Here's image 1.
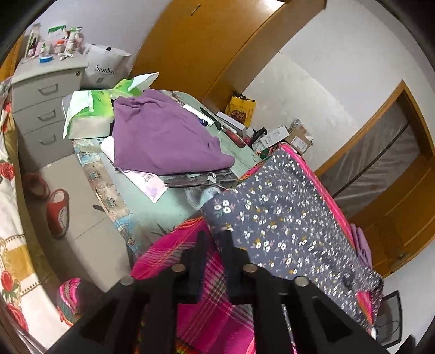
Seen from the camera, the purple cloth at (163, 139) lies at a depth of 0.325 metres.
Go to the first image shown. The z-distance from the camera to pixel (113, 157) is 0.245 metres.
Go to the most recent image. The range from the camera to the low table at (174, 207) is 0.295 metres.
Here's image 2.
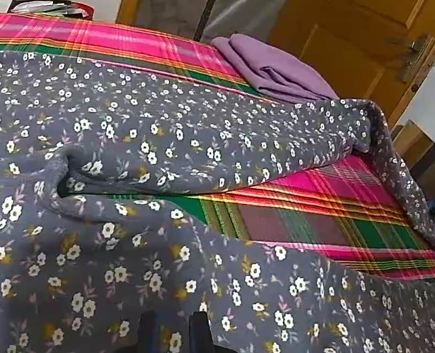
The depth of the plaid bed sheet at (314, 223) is 0.273 metres.
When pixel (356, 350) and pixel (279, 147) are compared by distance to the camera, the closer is pixel (356, 350).
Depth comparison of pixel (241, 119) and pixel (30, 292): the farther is pixel (241, 119).
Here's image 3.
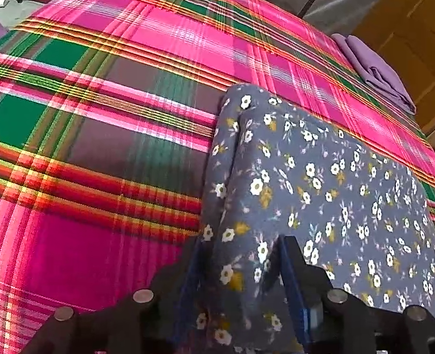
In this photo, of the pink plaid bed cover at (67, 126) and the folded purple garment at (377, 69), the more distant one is the folded purple garment.
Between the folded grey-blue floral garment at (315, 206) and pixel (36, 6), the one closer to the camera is the folded grey-blue floral garment at (315, 206).
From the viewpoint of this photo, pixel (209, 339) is 0.098 metres away.
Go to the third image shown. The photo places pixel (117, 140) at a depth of 0.157 metres.
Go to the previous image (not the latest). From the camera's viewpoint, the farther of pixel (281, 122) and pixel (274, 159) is pixel (281, 122).
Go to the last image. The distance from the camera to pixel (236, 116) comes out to 0.181 metres.
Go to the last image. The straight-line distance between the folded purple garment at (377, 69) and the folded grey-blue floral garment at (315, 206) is 0.527 metres.
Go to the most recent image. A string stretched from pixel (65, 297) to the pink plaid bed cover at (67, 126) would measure 0.098 metres.
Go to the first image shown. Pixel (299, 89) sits 1.077 metres from the camera.
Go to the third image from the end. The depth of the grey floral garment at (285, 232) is 0.210 metres.
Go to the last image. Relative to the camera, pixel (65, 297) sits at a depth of 0.098 metres.
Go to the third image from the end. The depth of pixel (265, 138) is 1.265 metres.
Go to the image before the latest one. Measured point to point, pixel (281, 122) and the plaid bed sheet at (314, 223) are 0.177 metres apart.
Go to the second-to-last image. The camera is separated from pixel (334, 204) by 0.314 metres.
